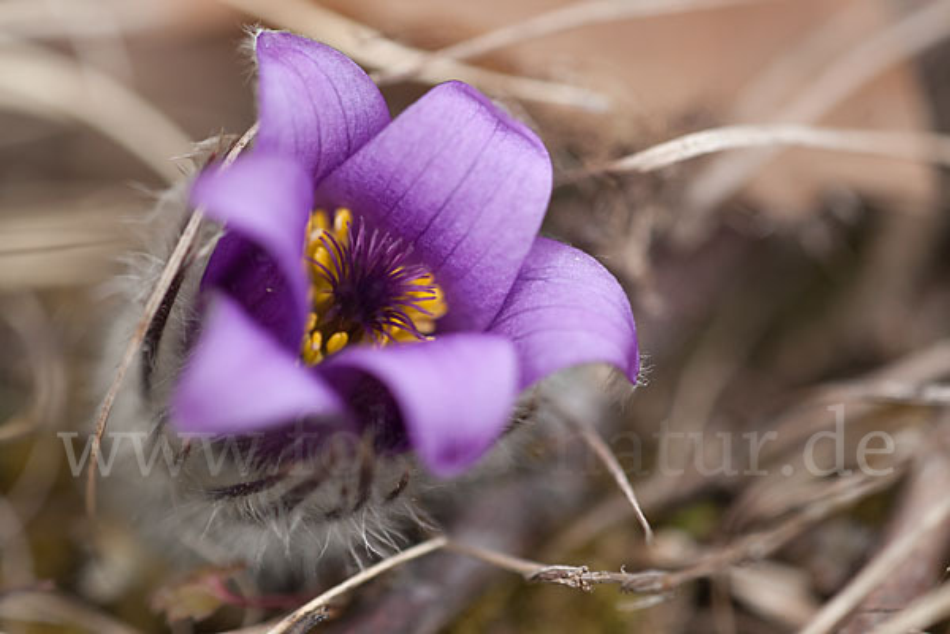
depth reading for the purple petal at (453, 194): 0.14 meters.
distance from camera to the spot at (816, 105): 0.21 meters.
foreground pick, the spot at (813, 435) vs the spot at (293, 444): The spot at (293, 444).
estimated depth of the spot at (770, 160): 0.20 meters.
